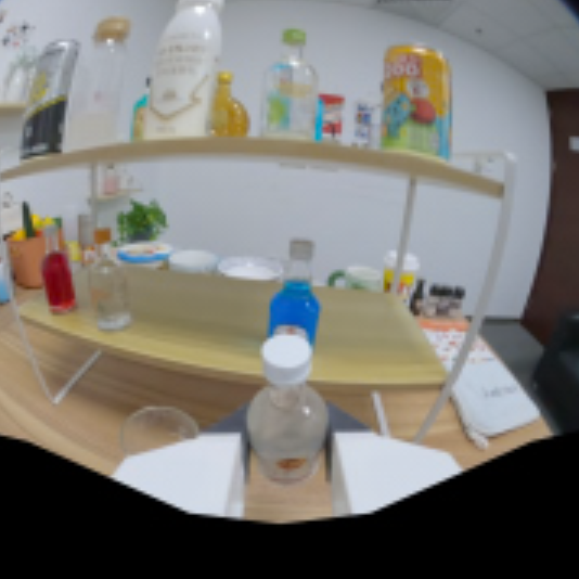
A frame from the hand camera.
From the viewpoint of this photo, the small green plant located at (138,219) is 1.293 m away.
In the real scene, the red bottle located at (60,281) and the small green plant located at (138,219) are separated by 1.245 m, point to point.
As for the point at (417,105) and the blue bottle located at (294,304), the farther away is the blue bottle located at (294,304).
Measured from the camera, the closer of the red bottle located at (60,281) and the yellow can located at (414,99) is the yellow can.
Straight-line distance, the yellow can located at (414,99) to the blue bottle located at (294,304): 0.171 m.
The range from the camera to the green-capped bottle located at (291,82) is 0.149 m.
